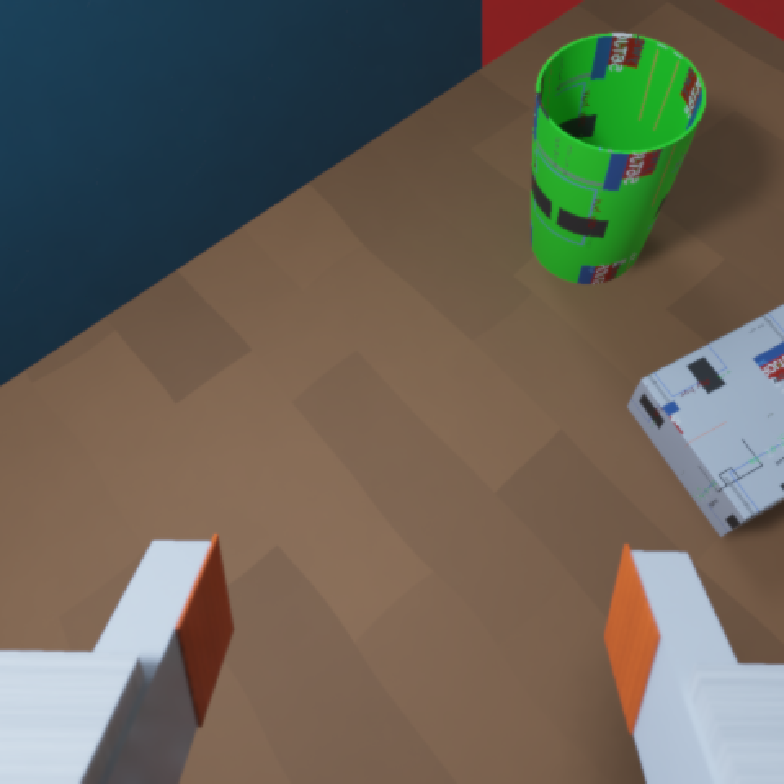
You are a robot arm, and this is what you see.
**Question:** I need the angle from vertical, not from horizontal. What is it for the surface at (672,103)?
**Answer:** About 2°.

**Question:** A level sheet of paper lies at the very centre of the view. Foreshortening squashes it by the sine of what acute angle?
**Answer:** About 64°.

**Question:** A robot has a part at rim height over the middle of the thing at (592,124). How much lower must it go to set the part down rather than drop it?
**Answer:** About 0.110 metres.

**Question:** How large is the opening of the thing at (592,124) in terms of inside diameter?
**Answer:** About 0.077 metres.

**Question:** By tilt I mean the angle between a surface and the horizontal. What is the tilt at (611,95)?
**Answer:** About 88°.

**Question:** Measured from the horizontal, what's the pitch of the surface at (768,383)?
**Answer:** About 0°.

